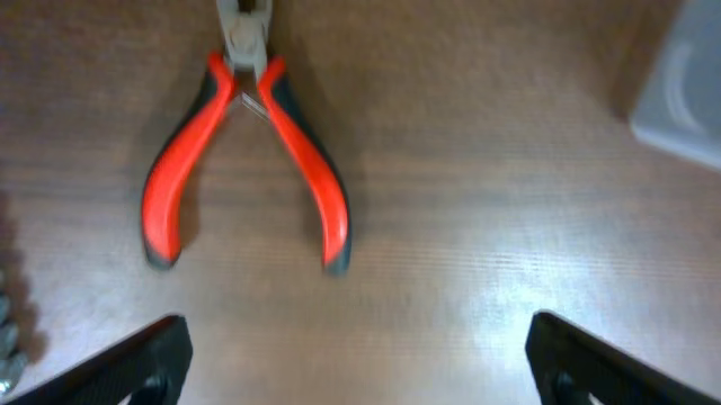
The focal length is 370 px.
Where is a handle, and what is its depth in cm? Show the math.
Position in the image: (309, 153)
Opposite edges: (272, 60), (348, 265)
Apparent span = √((348 - 272)² + (265 - 60)²) = 219 px
True span ≈ 7.9 cm
Depth = focal length × true span / apparent span = 370 × 7.9 / 219 = 13.3 cm
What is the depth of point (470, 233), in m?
0.156
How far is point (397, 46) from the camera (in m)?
0.127
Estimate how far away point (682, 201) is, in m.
0.160
